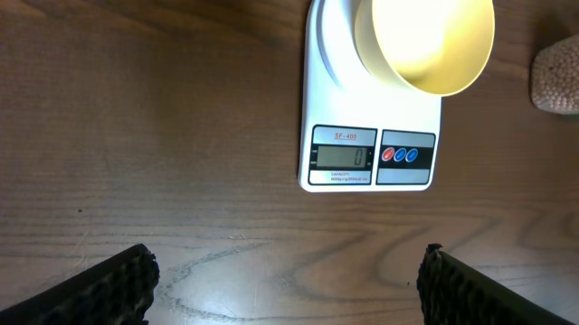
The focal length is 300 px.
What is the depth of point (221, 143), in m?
0.255
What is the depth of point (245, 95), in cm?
26.0
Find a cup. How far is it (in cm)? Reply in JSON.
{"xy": [425, 39], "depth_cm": 27.1}
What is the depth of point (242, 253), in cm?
26.6
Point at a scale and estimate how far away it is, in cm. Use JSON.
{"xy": [371, 120], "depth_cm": 27.8}
